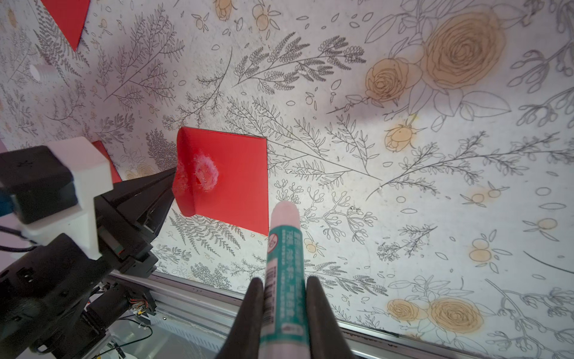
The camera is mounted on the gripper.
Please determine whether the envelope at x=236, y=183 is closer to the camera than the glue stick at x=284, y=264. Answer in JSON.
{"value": false}
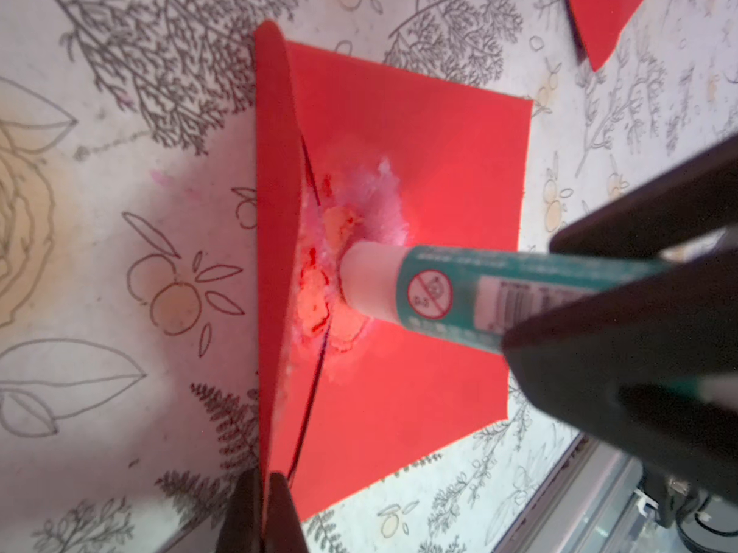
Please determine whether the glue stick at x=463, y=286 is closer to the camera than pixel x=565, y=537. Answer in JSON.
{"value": true}
